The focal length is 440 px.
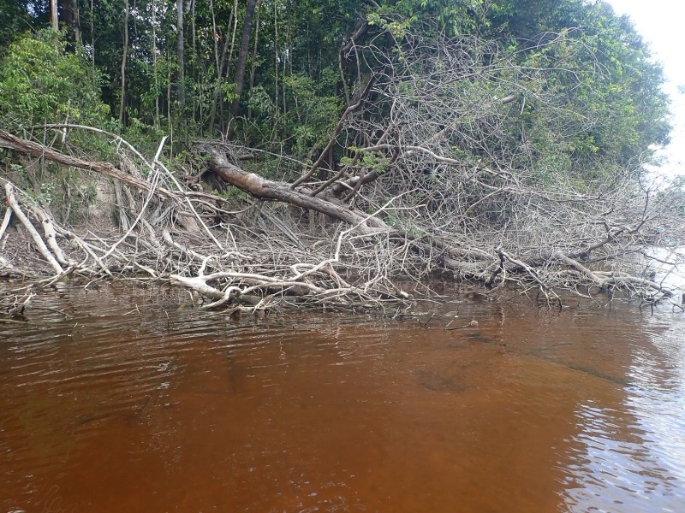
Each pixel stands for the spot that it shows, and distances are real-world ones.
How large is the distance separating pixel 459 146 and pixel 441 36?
247cm

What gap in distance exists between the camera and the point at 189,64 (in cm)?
1148

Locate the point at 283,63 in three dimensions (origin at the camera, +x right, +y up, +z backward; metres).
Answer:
(-1.61, 5.30, -11.95)

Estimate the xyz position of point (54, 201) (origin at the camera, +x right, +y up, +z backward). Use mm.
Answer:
(-5493, 1053, -8297)

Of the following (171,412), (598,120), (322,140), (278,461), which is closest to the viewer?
(278,461)

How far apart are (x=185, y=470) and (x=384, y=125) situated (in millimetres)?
7982

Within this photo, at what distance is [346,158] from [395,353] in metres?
4.66

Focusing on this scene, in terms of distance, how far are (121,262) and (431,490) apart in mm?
6353

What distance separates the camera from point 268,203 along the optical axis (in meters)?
10.0

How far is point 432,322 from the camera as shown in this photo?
5.36 metres

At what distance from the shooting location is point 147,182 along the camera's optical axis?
6801 millimetres

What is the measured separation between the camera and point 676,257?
7.51 metres

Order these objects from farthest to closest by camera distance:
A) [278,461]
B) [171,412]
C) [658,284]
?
1. [658,284]
2. [171,412]
3. [278,461]

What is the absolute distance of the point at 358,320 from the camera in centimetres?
539

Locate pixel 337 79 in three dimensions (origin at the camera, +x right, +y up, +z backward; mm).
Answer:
(-120, 4517, -11117)

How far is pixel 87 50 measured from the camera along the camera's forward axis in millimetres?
11250

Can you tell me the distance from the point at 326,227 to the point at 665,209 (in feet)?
20.5

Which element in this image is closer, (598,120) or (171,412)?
(171,412)

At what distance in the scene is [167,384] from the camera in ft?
10.6

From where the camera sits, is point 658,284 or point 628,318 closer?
point 628,318

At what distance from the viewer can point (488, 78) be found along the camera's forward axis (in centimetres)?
750

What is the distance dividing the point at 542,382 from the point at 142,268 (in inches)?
205

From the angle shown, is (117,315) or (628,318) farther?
(628,318)
